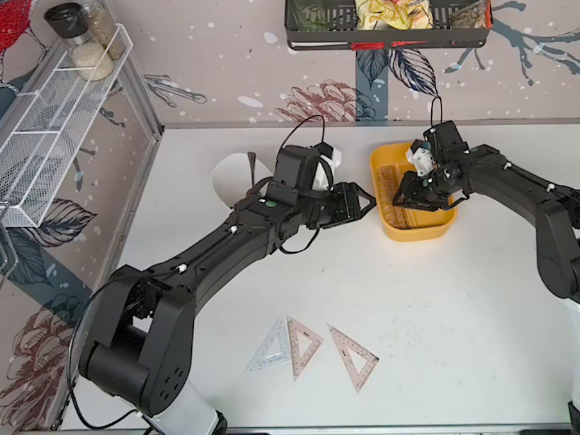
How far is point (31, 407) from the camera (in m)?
0.809
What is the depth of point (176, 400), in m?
0.490
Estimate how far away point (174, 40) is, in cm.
109.4
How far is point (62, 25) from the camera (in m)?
0.794
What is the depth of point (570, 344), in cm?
64.4
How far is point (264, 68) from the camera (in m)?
1.137
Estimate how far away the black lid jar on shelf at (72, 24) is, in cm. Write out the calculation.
Real size ≈ 8.4 cm
Endpoints: (57, 4), (88, 44)
Apparent size = √((88 - 57)² + (44 - 4)²) = 51 px
Focal length ≈ 470 px
Depth = focal length × real size / apparent size = 470 × 8.4 / 51 = 77.4 cm
